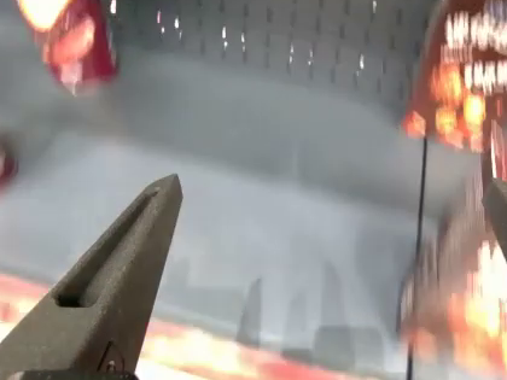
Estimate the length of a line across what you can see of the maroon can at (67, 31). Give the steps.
True size ≈ 6.6 cm
Endpoints: (36, 41), (106, 20)
Apparent size = √((106 - 36)² + (41 - 20)²) = 73 px
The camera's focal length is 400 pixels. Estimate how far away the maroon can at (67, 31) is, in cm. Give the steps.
Distance from the camera = focal length × true size / apparent size = 400 × 6.6 / 73 = 36.2 cm
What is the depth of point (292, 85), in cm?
44.3
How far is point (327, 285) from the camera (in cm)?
29.2
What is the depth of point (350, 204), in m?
0.343
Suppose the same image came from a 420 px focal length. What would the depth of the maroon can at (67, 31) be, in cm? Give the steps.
Distance from the camera = focal length × true size / apparent size = 420 × 6.6 / 73 = 38.0 cm
